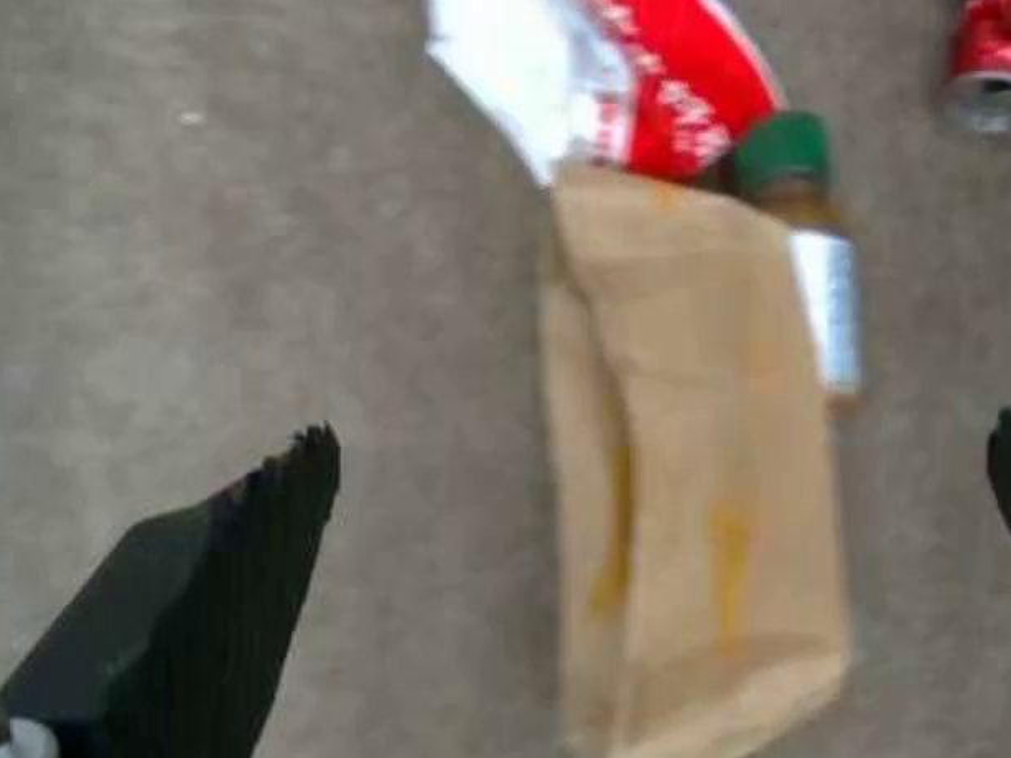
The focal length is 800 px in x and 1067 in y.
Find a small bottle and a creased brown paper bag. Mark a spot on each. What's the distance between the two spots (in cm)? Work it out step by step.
Small bottle: at (781, 160), depth ≈ 33.7 cm
Creased brown paper bag: at (703, 635), depth ≈ 29.2 cm
Difference in the image plane ≈ 14.7 cm
Depth difference = 33.7 - 29.2 = 4.5 cm
Distance = √(difference in the image plane² + depth difference²) = √(14.7² + 4.5²) = 15.4 cm
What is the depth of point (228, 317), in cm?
35.3
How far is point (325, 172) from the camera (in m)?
0.363
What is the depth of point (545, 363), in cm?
35.5
